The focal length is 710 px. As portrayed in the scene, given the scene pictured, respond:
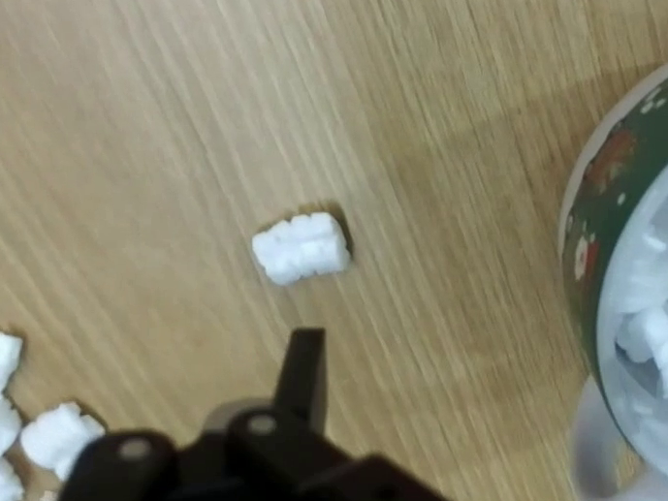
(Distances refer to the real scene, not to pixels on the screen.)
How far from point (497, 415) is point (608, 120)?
126 millimetres

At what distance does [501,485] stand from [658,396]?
105mm

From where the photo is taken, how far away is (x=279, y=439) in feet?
0.365

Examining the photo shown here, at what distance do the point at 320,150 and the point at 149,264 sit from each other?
0.075 m

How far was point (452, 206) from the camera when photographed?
0.800 ft

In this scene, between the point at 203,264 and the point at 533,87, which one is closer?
the point at 533,87

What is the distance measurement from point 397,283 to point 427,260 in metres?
0.014

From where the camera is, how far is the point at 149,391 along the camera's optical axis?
281 millimetres

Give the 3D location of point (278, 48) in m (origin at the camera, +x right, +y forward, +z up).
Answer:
(-0.017, 0.229, 0.064)

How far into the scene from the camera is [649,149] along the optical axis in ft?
0.519

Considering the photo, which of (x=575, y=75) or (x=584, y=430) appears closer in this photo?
(x=575, y=75)

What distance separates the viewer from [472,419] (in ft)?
0.903

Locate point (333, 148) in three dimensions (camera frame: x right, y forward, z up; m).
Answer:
(0.000, 0.240, 0.034)

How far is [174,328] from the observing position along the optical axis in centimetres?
27.0

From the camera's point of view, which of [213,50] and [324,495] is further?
[213,50]

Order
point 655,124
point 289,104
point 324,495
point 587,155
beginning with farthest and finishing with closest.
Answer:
point 289,104 → point 587,155 → point 655,124 → point 324,495

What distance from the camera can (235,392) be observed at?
27.9 centimetres

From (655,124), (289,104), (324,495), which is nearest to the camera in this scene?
(324,495)

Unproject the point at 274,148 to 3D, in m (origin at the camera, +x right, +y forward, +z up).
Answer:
(-0.019, 0.242, 0.034)

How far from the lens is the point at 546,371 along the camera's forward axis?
0.869 feet

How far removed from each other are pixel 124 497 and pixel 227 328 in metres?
0.171

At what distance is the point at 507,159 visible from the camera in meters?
0.236

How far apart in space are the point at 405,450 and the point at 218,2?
0.588 ft
